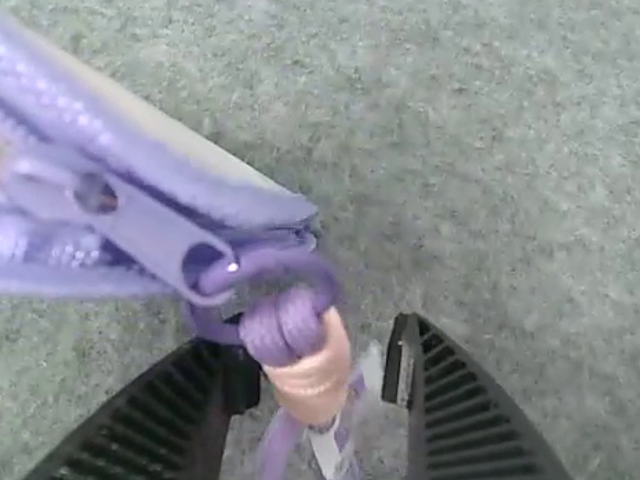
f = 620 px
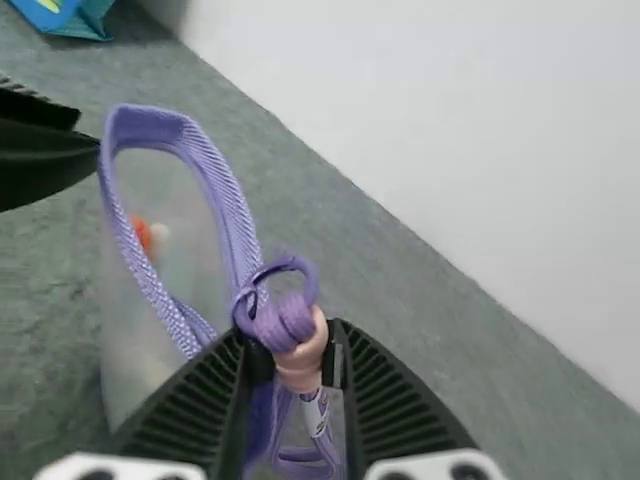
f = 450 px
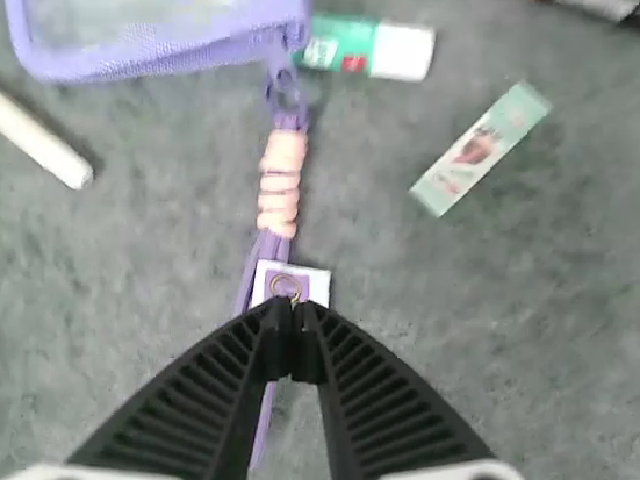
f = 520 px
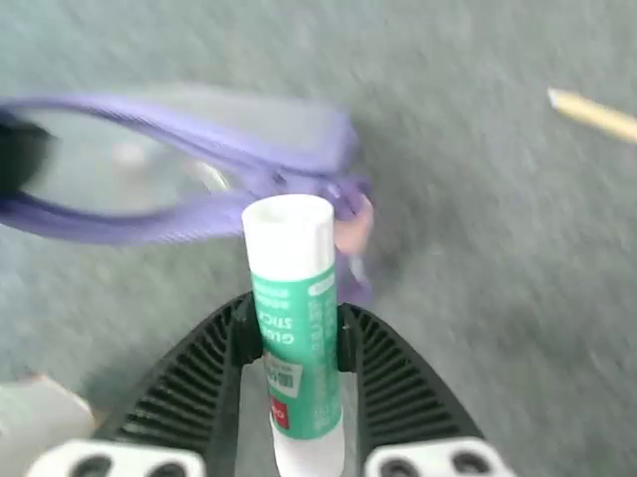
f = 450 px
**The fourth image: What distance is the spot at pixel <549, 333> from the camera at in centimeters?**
28.2

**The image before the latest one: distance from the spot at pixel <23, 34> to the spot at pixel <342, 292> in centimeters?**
16.7

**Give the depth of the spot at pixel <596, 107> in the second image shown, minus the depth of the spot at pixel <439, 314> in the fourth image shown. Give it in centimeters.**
9.4

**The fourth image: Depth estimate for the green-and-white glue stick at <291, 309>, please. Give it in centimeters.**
11.3

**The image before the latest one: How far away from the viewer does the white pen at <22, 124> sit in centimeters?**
21.2

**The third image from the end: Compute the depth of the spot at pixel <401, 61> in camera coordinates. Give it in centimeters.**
46.2

